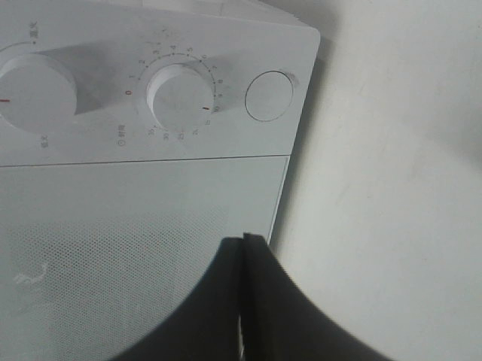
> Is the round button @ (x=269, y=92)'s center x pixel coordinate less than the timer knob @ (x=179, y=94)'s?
No
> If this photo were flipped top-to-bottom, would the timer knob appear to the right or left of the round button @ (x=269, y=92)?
Left
